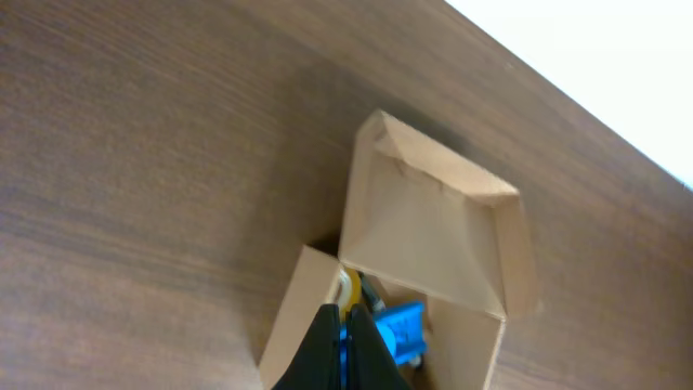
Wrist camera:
- does point (492,145) sit closer to the lens than point (38,285) does
Return a boolean.
- false
- does point (651,238) sit closer to the lens than point (146,87) does
Return a boolean.
- false
- does point (622,312) sit closer to the lens than point (81,364) does
Return a boolean.
- false
- how far between point (651,238) and point (81,364)
I need it in centimetres.
- 83.3 cm
- Guess how far point (223,332) is from the lens. I need it in centimetres.
- 34.0 cm
